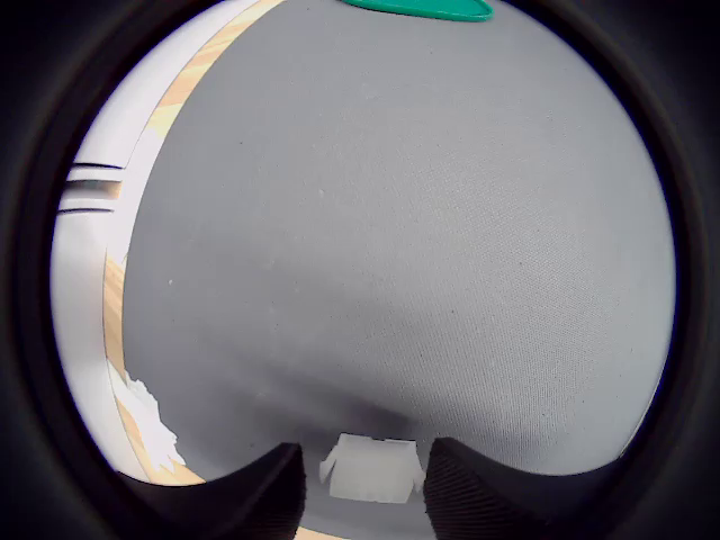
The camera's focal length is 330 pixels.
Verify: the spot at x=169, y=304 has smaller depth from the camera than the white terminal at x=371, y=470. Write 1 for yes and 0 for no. 0
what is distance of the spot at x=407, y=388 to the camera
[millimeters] approx. 85 mm
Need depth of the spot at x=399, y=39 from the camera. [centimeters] approx. 7.7 cm
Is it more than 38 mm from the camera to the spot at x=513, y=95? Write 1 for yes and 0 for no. 1
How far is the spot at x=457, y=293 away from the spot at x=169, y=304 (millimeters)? approx. 95 mm
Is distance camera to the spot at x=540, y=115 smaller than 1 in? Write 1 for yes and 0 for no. 0
